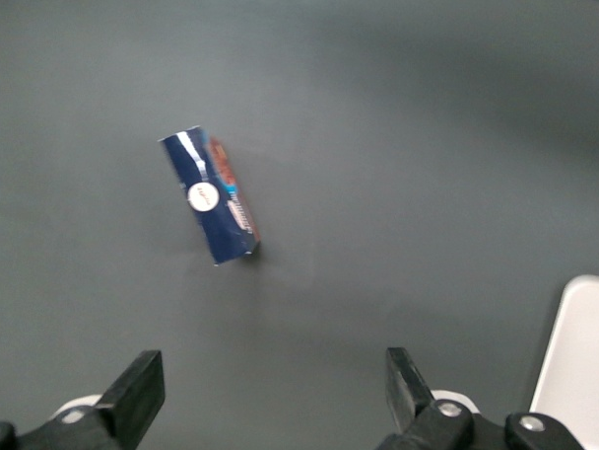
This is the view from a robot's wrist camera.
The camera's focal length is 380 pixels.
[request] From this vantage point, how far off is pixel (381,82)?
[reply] about 539 mm
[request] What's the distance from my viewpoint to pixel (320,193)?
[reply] about 554 mm
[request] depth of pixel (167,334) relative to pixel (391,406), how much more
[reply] about 436 mm
